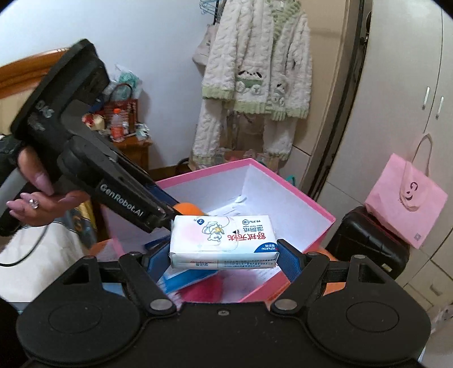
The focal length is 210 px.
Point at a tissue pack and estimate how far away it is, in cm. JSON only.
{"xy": [203, 242], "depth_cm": 13.3}
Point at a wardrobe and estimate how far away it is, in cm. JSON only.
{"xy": [387, 124], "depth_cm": 64.2}
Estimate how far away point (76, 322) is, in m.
0.041
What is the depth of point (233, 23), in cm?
62.4
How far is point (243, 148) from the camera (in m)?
1.450
